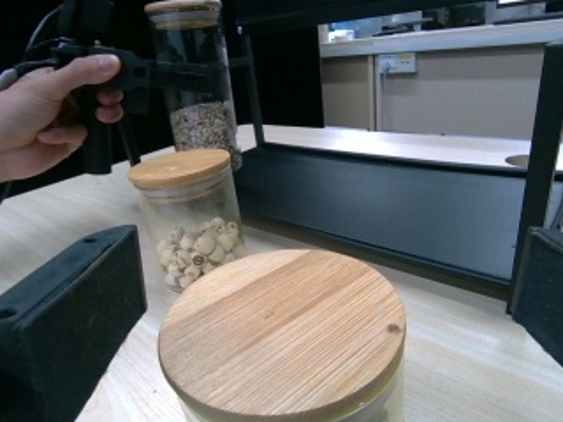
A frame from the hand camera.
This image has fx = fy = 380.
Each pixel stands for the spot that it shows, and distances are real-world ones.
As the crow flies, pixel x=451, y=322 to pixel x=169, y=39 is 0.350 m.
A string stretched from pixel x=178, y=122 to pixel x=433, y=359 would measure 0.323 m.
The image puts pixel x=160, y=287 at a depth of 0.295 m.
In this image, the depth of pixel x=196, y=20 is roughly 0.376 m.
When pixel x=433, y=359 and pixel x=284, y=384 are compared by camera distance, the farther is pixel x=433, y=359.
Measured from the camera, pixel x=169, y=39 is 0.376 m away.
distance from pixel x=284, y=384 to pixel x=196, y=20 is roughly 0.369 m
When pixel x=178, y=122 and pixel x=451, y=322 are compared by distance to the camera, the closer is pixel x=451, y=322.
